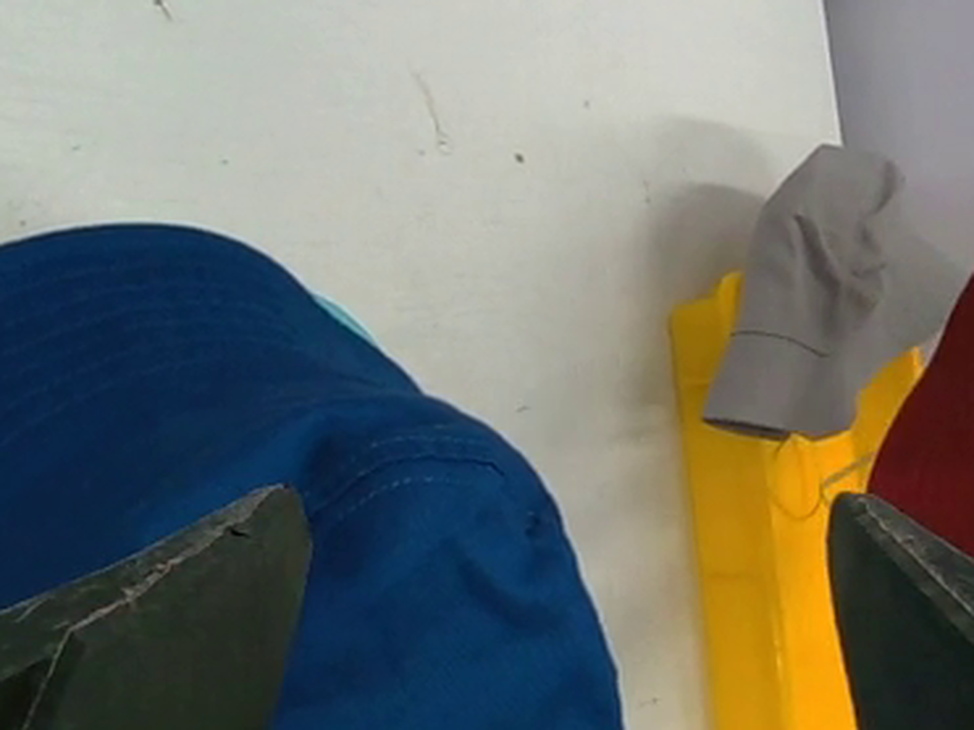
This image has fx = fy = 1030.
If the frame stays fixed, which way must the picture move to put the blue hat in the centre, left or right?

right

Which border of the frame, right or left, lies furthest from the blue hat?

right

